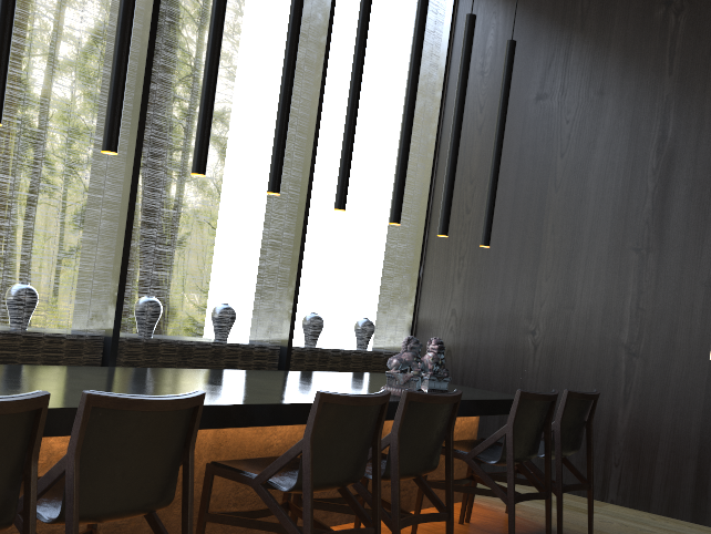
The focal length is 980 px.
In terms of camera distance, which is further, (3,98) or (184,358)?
(184,358)

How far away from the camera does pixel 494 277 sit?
288 inches

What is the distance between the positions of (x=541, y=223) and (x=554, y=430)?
7.45 ft

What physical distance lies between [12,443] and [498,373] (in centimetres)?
518

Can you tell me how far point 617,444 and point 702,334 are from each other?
935 millimetres

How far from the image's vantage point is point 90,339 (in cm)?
515

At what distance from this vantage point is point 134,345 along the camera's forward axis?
5.41 metres

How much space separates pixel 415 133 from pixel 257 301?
209cm

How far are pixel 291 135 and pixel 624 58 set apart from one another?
7.80ft

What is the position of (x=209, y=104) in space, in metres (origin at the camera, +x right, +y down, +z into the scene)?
(-0.59, -0.65, 3.99)

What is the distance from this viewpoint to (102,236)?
5306mm

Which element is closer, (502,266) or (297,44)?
(297,44)

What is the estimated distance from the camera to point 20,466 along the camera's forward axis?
2474mm

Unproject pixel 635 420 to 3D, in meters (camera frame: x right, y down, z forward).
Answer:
(1.88, 1.03, 6.61)

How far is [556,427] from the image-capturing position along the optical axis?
522 cm

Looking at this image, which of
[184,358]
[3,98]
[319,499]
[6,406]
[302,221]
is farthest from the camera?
[302,221]

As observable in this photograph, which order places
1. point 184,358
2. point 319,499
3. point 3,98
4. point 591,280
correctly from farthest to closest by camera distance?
1. point 591,280
2. point 184,358
3. point 319,499
4. point 3,98

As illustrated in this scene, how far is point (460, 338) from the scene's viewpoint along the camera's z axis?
7.43m

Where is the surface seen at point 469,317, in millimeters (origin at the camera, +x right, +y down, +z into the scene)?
(854, 382, 7406)

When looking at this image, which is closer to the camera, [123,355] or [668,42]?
[123,355]

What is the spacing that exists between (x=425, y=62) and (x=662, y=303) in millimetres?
2665

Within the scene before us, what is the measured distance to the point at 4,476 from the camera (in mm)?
2430

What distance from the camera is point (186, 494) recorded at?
9.60 ft
